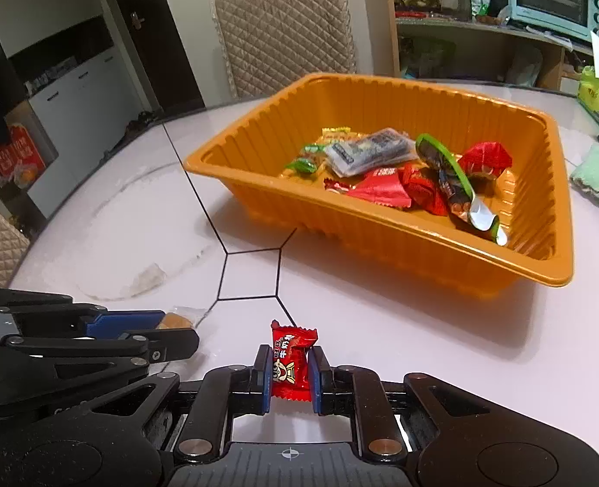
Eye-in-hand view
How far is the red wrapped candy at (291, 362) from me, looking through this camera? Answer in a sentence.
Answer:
The z-distance from the camera to the red wrapped candy at (291, 362) is 0.132 m.
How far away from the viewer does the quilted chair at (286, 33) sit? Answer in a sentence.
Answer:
Looking through the camera, the quilted chair at (286, 33) is about 0.895 m away.
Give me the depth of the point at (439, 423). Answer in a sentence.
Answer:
The distance from the camera to the point at (439, 423) is 0.059 m.
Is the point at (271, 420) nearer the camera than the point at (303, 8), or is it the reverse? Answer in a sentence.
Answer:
In the comparison between the point at (271, 420) and the point at (303, 8), the closer to the camera is the point at (271, 420).
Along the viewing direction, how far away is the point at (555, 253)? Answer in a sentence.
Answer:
The point at (555, 253) sits 0.128 m from the camera.
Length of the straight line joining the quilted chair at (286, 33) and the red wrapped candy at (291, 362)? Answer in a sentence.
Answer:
The real-world distance between the quilted chair at (286, 33) and the red wrapped candy at (291, 362) is approximately 1.063 m.
